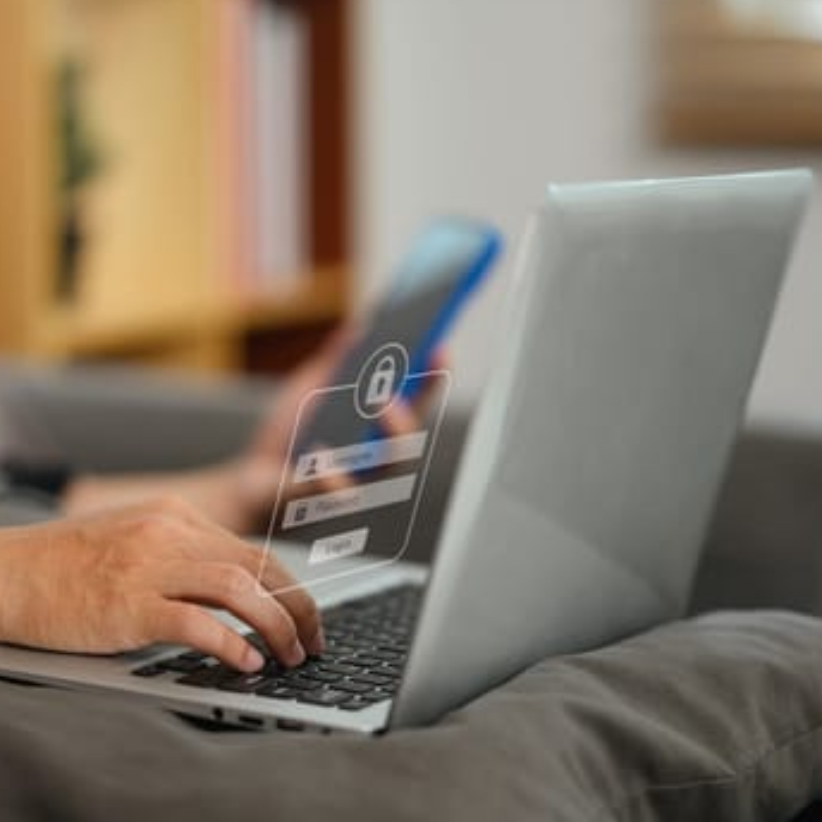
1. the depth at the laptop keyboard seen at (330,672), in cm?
Approximately 107.9 centimetres.
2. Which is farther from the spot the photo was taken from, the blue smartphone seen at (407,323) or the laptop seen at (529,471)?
The blue smartphone.
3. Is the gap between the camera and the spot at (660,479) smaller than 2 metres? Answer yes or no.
Yes.
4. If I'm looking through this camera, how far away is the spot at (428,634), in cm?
Approximately 98.9 centimetres.
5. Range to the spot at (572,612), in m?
Approximately 1.090 metres.
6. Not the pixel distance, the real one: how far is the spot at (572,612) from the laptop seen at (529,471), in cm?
Approximately 11.2 centimetres.
